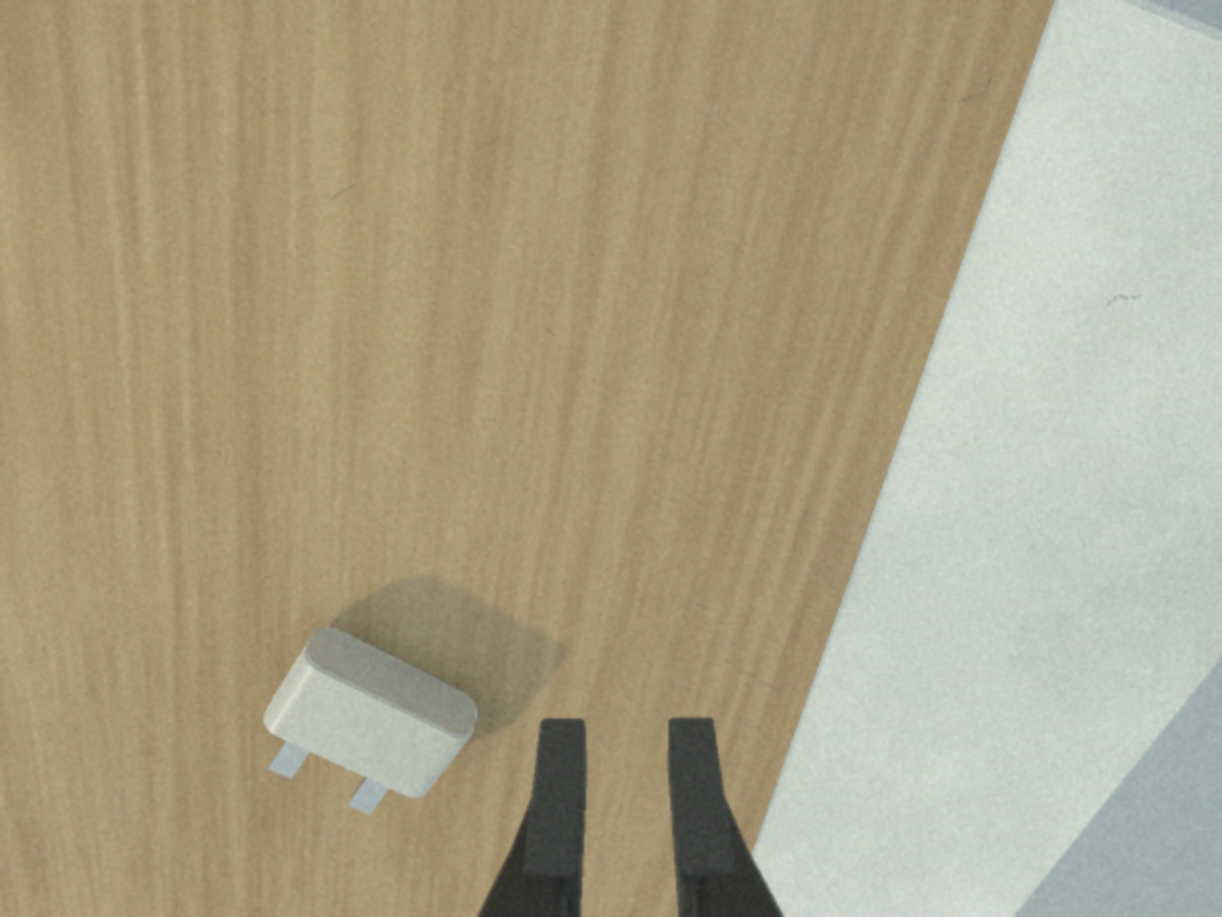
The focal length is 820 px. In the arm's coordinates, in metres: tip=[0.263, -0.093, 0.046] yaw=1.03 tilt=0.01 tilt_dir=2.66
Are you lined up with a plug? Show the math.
Plug: pixel (367, 717)
Where the gripper would land: (623, 487)
Offset right in the picture ≈ -0.060 m
Offset up in the picture ≈ -0.051 m
Picture right, in the arm's axes = (cos(yaw), sin(yaw)) = (cos(1.03), sin(1.03)) = (0.515, 0.857)
Picture up, in the arm's axes = (-sin(yaw), cos(yaw)) = (-0.857, 0.515)
Move = offset right · picture right + offset up · picture up = -0.060 · (0.515, 0.857) + (-0.051) · (-0.857, 0.515) = (0.013, -0.078) m
Goal = tip + move = (0.263, -0.093) + (0.013, -0.078) = (0.276, -0.171) m
Distance to move = √(0.013² + (-0.078)²) = 0.079 m
Lined up (within 0.02 m)? 0.079 ≥ 0.02, so no
